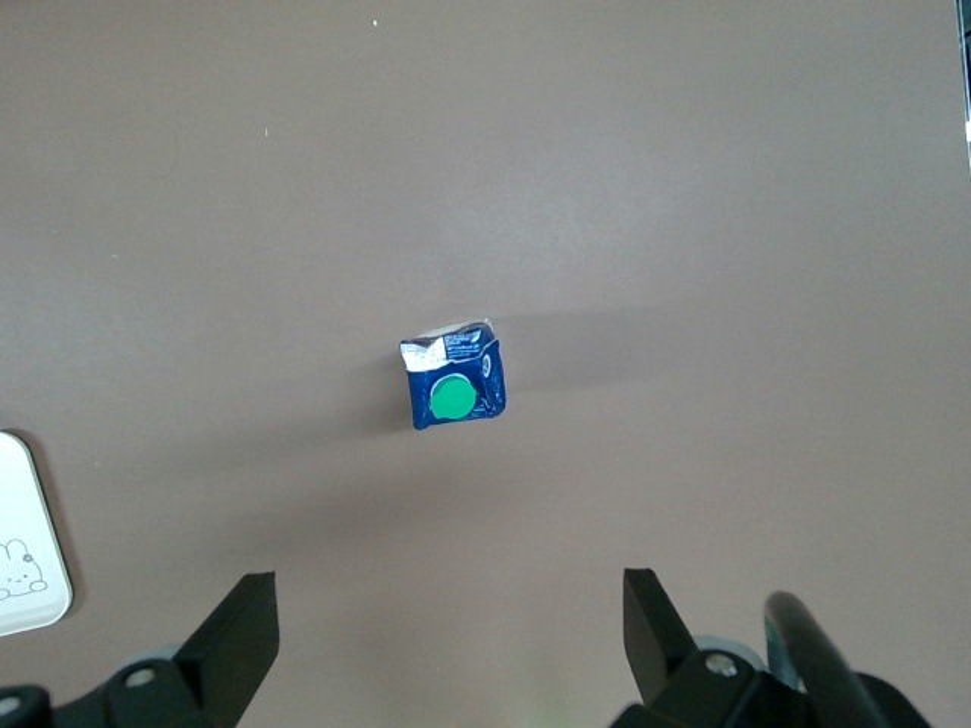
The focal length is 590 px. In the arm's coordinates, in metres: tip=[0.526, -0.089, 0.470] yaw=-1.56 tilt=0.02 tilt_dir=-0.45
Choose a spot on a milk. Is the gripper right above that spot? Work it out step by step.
Milk: pixel (454, 382)
Going straight down, the gripper lands at: (467, 412)
Gap right in the picture ≈ -0.009 m
Gap up in the picture ≈ 0.022 m
Picture right, in the arm's axes = (cos(yaw), sin(yaw)) = (cos(-1.56), sin(-1.56)) = (0.011, -1.000)
Picture up, in the arm's axes = (-sin(yaw), cos(yaw)) = (1.000, 0.011)
Move = gap right × picture right + gap up × picture up = -0.009 × (0.011, -1.000) + 0.022 × (1.000, 0.011) = (0.022, 0.009) m
Goal = tip + move = (0.526, -0.089) + (0.022, 0.009) = (0.548, -0.080) m
Length of the move = √(0.022² + 0.009²) = 0.024 m
Lined up (within 0.02 m)? 0.024 ≥ 0.02, so no
